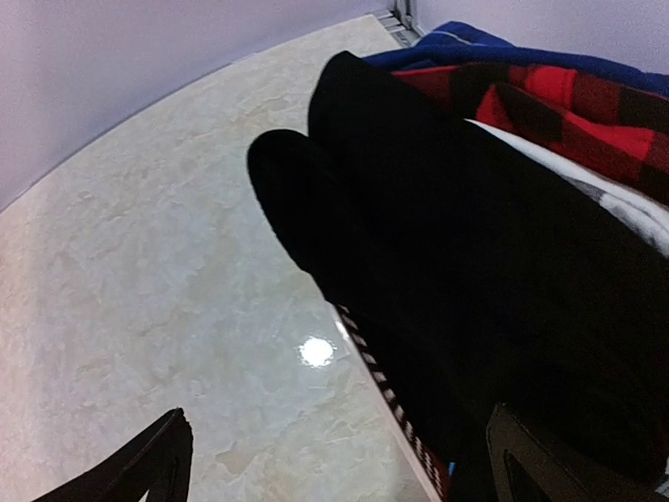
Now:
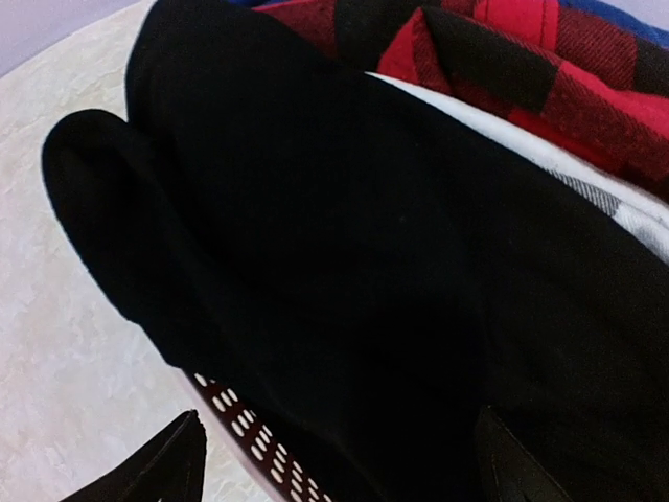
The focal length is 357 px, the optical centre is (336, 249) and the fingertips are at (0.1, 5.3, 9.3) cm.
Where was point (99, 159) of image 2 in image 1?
[289, 164]
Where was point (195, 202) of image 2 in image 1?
[361, 194]
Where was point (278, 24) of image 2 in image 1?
[412, 87]
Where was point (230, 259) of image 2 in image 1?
[382, 230]
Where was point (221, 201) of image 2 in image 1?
[379, 194]
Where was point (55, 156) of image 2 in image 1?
[256, 159]
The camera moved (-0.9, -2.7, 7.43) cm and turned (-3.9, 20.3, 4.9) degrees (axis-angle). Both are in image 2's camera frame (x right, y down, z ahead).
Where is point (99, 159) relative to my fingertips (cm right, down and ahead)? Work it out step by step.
Same point in image 1: (289, 164)
Lens distortion: too large to triangulate
Depth ≈ 13.4 cm
Right of the camera ≈ -10.7 cm
Down from the camera ≈ -4.1 cm
Offset = (right, down, depth) − fingertips = (-10.7, -4.1, 13.4) − (0.1, 5.3, 9.3) = (-10.8, -9.4, 4.1) cm
Would the fingertips close on that exact spot? no
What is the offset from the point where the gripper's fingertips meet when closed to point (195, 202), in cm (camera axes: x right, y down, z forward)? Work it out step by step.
Same point in image 1: (361, 194)
Lens distortion: too large to triangulate
Depth ≈ 12.5 cm
Right of the camera ≈ -5.2 cm
Down from the camera ≈ -1.8 cm
Offset = (right, down, depth) − fingertips = (-5.2, -1.8, 12.5) − (0.1, 5.3, 9.3) = (-5.3, -7.1, 3.2) cm
Would the fingertips close on that exact spot? no
